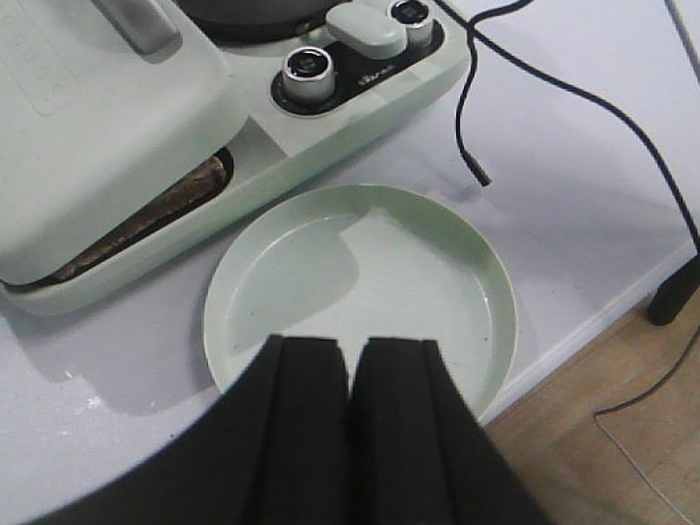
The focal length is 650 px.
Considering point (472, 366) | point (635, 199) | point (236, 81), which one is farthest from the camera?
point (635, 199)

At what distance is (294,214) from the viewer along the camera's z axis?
0.424 meters

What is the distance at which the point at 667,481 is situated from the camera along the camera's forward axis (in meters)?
1.119

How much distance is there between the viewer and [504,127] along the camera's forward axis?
0.482 metres

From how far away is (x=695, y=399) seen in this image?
1190 millimetres

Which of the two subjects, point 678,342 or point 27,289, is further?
point 678,342

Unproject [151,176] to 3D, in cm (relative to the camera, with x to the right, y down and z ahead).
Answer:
(-10.2, -4.4, 33.5)

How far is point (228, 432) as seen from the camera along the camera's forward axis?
0.272ft

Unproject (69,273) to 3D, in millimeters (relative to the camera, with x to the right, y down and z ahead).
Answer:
(-151, 6, 353)

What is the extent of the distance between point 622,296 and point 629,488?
84.4cm

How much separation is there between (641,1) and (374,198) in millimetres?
313

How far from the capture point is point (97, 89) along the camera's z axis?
33.7cm

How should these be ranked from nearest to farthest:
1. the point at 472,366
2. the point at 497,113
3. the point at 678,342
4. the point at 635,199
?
1. the point at 472,366
2. the point at 635,199
3. the point at 497,113
4. the point at 678,342

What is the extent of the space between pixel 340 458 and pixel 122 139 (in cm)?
27.9

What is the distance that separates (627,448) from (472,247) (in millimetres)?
903

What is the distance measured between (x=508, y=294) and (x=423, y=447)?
1.052 feet

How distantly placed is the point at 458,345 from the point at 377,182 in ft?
0.441

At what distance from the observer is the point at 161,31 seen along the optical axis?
33.3cm

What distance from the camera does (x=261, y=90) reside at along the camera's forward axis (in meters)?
0.422

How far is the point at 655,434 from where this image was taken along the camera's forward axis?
3.803 ft

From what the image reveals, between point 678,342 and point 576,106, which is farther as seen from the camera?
point 678,342

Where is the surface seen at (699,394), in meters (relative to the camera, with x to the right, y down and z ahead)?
(0.634, 0.239, 1.196)

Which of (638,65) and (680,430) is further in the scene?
(680,430)
